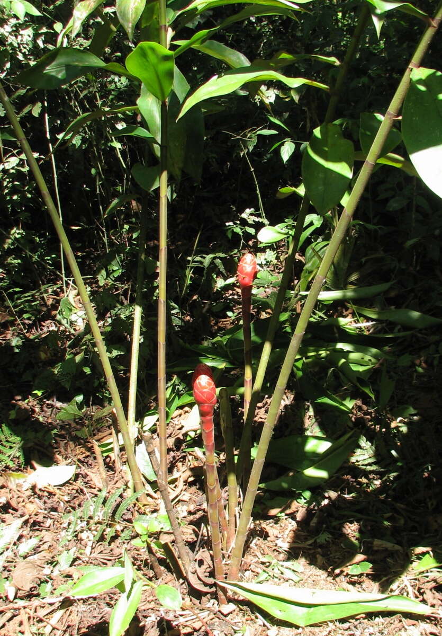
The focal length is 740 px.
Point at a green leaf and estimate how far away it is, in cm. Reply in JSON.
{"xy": [321, 603], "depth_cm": 144.1}
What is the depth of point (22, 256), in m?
2.434
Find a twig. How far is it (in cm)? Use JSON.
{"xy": [167, 502], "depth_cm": 142.9}
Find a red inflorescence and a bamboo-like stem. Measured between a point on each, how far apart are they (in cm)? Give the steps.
Red inflorescence: at (205, 394), depth ≈ 130.1 cm
Bamboo-like stem: at (293, 248), depth ≈ 148.2 cm
Difference in the image plane ≈ 32.3 cm
Depth difference = 148.2 - 130.1 = 18.1 cm
Distance = √(difference in the image plane² + depth difference²) = √(32.3² + 18.1²) = 37.0 cm
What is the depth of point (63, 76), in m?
1.390
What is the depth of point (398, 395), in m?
1.975
